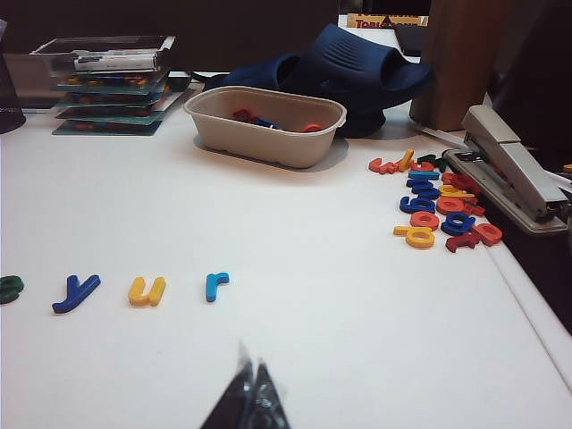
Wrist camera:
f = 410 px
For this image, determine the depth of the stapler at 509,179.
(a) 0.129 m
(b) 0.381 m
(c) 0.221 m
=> (b) 0.381 m
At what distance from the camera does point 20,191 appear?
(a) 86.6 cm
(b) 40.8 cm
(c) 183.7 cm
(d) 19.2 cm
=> (b) 40.8 cm
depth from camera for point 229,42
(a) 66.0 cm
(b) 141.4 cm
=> (a) 66.0 cm
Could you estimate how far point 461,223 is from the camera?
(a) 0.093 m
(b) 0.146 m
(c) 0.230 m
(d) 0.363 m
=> (d) 0.363 m
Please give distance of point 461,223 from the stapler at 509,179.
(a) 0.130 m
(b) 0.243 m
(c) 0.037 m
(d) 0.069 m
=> (d) 0.069 m
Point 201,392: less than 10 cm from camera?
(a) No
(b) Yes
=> (a) No
